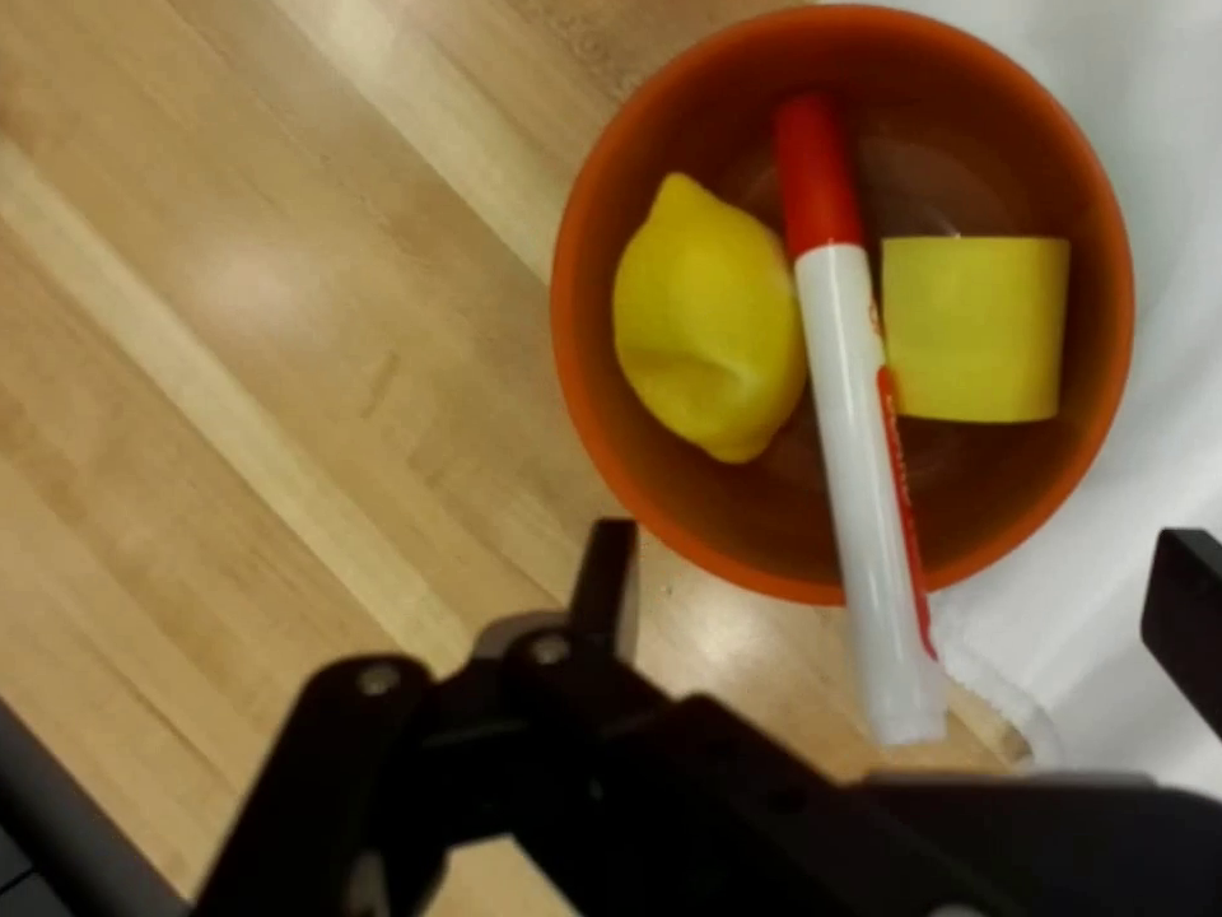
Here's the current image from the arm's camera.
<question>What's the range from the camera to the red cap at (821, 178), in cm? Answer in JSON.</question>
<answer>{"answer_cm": 19.9}</answer>
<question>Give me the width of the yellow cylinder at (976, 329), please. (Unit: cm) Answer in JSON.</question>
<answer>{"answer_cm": 3.6}</answer>
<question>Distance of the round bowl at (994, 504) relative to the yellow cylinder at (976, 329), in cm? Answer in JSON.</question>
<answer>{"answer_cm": 4.6}</answer>
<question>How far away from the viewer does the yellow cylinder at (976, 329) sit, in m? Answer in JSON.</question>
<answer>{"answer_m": 0.185}</answer>
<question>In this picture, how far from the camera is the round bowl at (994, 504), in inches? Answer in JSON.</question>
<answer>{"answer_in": 8.3}</answer>
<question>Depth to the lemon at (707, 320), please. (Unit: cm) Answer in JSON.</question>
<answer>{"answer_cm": 19.8}</answer>
